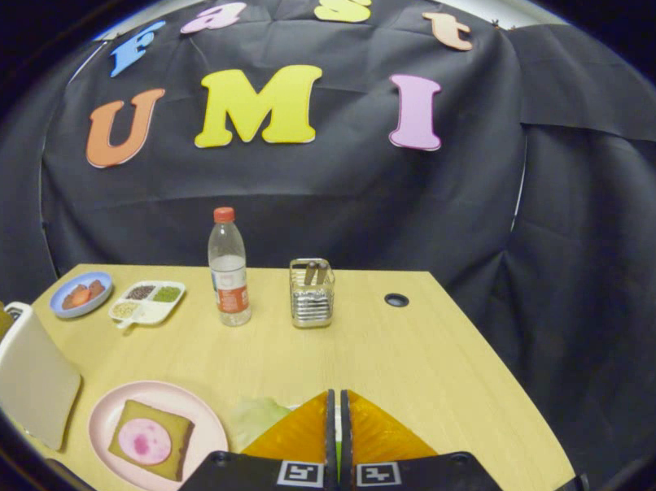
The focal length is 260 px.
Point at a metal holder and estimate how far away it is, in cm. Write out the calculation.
Pixel: (312, 293)
Opposite edges: (290, 293), (333, 293)
Apparent size = 333 − 290 = 43 px
Physical size ≈ 7.4 cm
Distance = focal length × physical size / apparent size = 260 × 7.4 / 43 = 44.7 cm
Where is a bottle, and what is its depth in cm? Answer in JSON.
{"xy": [228, 272], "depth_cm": 39.7}
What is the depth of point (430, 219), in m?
0.811
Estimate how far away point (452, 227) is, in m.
0.823
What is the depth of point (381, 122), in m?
0.632
